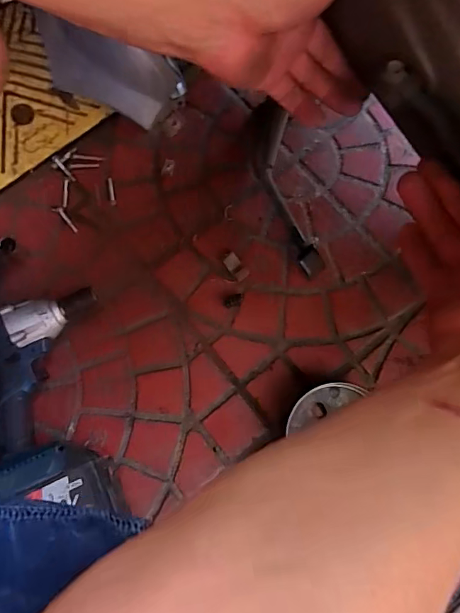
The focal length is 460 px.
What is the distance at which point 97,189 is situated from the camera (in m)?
0.594

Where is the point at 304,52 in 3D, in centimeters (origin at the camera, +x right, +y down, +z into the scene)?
(5.7, -19.6, 34.9)

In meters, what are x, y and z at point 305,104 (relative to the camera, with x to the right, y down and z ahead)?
(0.061, -0.163, 0.366)

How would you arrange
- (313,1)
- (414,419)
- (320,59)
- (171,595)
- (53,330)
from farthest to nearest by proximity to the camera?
1. (53,330)
2. (320,59)
3. (313,1)
4. (414,419)
5. (171,595)

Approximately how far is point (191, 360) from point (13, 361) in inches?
7.77

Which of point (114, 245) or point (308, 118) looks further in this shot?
point (114, 245)

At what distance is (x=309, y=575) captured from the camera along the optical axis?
14.3cm

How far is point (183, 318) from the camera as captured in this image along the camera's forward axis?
0.562 metres

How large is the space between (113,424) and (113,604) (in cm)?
40.4

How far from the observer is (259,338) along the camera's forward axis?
1.814 ft

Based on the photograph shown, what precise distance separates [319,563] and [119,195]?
529 millimetres

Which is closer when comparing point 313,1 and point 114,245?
point 313,1

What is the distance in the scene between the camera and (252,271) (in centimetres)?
58.1

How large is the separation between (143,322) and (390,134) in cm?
41.7

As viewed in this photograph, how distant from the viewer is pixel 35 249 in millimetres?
578

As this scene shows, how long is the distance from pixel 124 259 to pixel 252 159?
0.209 meters

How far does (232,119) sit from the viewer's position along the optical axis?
0.615 meters

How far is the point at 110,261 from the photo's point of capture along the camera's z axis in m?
0.577

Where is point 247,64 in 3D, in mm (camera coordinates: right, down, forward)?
(11, -157, 295)

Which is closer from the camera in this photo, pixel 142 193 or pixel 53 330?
pixel 53 330

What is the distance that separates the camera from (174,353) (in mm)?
551

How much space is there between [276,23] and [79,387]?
432mm

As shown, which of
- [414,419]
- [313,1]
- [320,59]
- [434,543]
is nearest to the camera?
[434,543]
